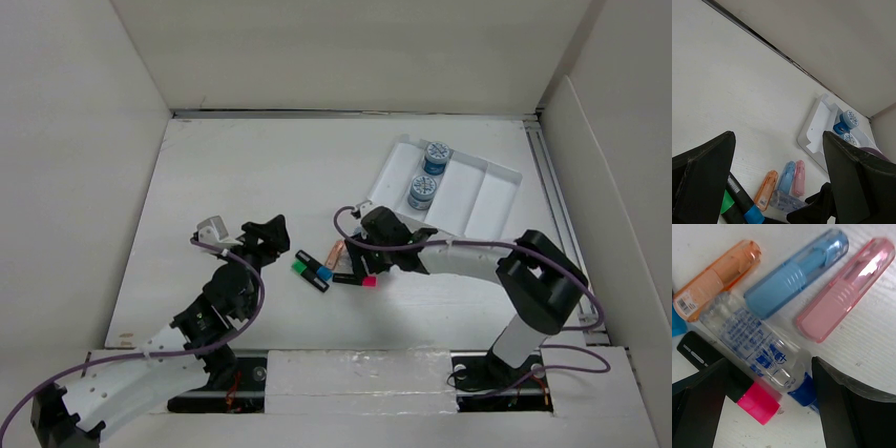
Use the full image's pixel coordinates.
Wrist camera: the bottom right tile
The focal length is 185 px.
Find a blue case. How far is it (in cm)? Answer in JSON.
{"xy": [797, 273], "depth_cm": 13.1}
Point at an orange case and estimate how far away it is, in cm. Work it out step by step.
Location: (718, 273)
Endpoints: (678, 314), (756, 244)
Apparent size = sqrt((756 - 678)^2 + (314 - 244)^2) = 105 px
Actual size ≈ 8.4 cm
Distance = focal length * actual size / apparent size = 185 * 8.4 / 105 = 14.8 cm
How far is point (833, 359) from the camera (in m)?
0.15
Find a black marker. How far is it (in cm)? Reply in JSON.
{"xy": [734, 387], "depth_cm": 16.2}
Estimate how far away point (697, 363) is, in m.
0.16
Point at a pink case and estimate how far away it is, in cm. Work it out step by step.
Location: (846, 289)
Endpoints: (804, 334), (890, 240)
Apparent size = sqrt((890 - 804)^2 + (334 - 240)^2) = 127 px
Actual size ≈ 8.6 cm
Distance = focal length * actual size / apparent size = 185 * 8.6 / 127 = 12.5 cm
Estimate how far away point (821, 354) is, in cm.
15.5
